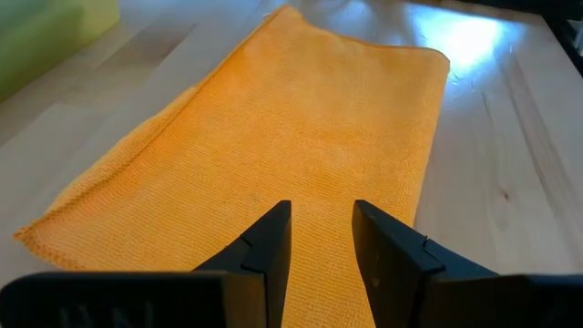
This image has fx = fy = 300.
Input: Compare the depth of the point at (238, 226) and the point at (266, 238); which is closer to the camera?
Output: Looks like the point at (266, 238).
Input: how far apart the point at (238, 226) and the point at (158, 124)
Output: About 10.0 cm.
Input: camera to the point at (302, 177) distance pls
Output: About 20.1 cm from the camera.
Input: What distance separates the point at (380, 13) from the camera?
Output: Looks like 38.0 cm.
